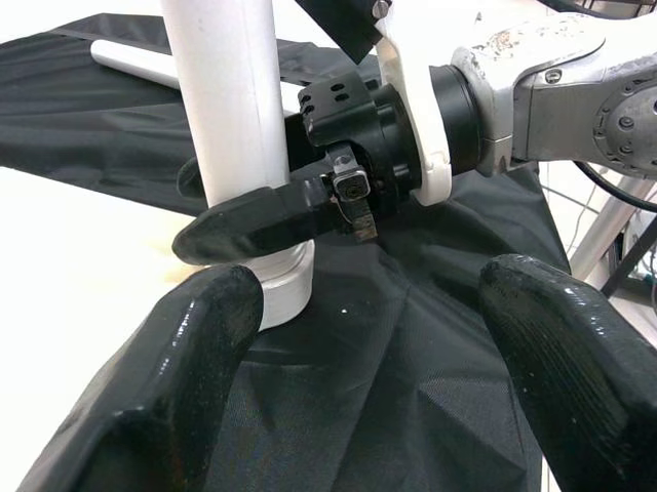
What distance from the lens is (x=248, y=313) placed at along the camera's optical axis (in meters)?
0.093

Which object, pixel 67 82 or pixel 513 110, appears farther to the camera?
pixel 67 82

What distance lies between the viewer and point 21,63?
431mm

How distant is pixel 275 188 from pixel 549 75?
11.6cm

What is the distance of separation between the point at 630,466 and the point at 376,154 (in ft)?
0.401

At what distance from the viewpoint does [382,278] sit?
248 millimetres

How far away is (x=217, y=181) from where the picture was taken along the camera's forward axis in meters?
0.172

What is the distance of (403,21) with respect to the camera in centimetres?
14.2

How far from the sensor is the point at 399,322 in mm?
225

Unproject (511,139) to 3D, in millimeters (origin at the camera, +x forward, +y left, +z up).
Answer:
(171, -74, 43)

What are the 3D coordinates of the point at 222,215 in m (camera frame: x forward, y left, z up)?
(0.164, 0.043, 0.011)

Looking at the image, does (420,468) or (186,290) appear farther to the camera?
(420,468)

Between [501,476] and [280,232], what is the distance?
137 mm

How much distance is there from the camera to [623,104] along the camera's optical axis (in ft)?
0.508

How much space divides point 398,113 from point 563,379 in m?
0.117

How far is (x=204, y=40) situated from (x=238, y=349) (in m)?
0.108

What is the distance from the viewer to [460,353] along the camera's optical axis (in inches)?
8.35

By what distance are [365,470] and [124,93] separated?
37.7cm

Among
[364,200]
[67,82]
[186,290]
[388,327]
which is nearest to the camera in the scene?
[186,290]

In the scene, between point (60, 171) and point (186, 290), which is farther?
point (60, 171)

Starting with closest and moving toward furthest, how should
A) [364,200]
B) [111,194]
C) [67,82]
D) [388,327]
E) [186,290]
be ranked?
1. [186,290]
2. [364,200]
3. [388,327]
4. [111,194]
5. [67,82]

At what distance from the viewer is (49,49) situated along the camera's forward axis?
18.04 inches

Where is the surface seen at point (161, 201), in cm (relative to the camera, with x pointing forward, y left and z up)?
(27.4, 11.2, 2.8)
